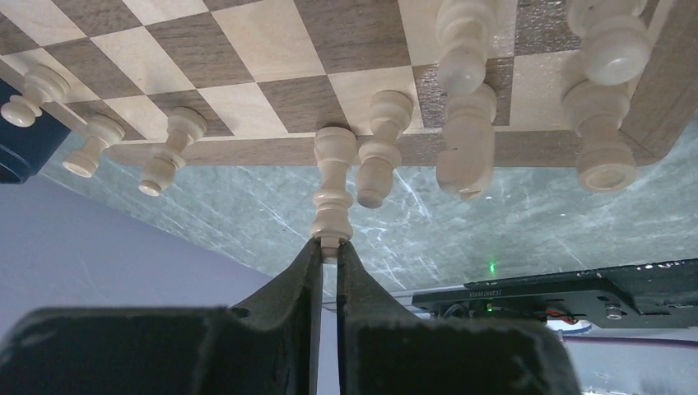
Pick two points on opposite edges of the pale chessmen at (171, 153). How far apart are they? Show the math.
Actual size ≈ 4.3 cm
Opposite edges: (151, 195), (193, 111)
Size in the image = √((193 − 151)² + (195 − 111)²) = 94 px
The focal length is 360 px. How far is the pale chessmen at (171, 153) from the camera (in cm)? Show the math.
Distance = focal length × actual size ÷ size in the image = 360 × 4.3 ÷ 94 = 16.5 cm
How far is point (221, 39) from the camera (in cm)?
12.4
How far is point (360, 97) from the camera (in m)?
0.132
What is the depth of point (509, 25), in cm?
9.6
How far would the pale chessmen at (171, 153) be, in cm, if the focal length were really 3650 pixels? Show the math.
Distance = focal length × actual size ÷ size in the image = 3650 × 4.3 ÷ 94 = 167.0 cm
